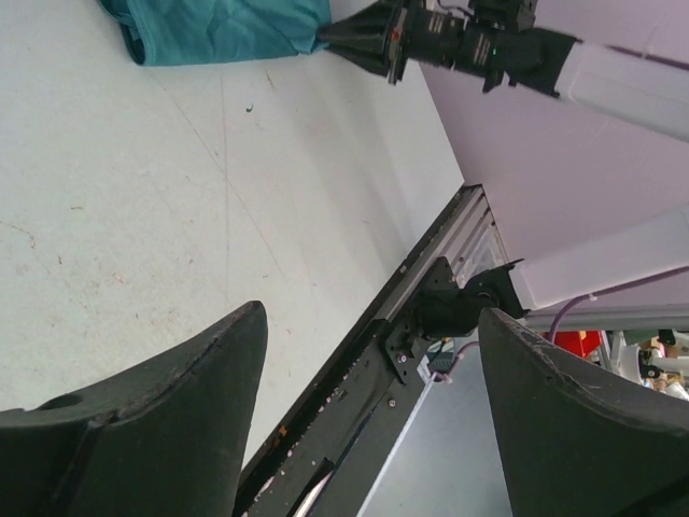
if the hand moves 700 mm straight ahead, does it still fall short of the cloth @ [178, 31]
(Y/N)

N.

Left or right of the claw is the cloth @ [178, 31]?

left

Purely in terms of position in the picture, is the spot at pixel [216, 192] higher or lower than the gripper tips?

Higher.

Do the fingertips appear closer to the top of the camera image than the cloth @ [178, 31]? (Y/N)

N.

